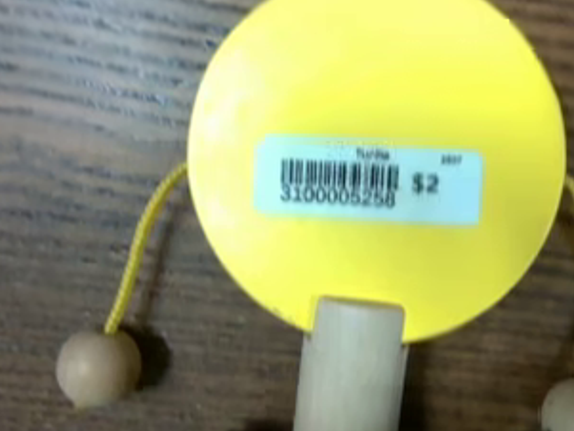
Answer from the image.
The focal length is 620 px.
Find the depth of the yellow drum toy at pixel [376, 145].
Roughly 8.1 centimeters from the viewpoint.
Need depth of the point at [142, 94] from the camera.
Roughly 10.0 centimeters from the viewpoint.
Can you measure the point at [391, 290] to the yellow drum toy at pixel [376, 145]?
It comes to 2.0 centimeters.
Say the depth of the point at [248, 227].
That's 8.5 centimeters.
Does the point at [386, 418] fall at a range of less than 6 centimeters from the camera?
no
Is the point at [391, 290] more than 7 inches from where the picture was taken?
no
